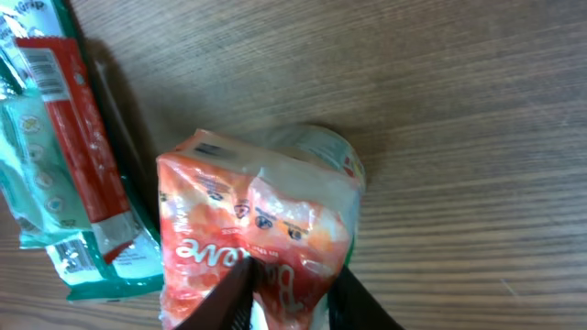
[INFO] tool-frame up/down offset to the packet located at x=253, y=203: Up: 0.03 meters.
[INFO] tool-frame up/down offset to the red bar wrapper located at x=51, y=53: Up: 0.06 meters.
[INFO] the packet located at x=253, y=203 lateral displacement from the jaws: Left: 0.01 meters.
[INFO] tool tip to the red bar wrapper along axis: 0.12 meters.
[INFO] the red bar wrapper lateral displacement from the jaws: Left: 0.15 meters.
[INFO] depth at the packet located at x=253, y=203: 0.08 meters.
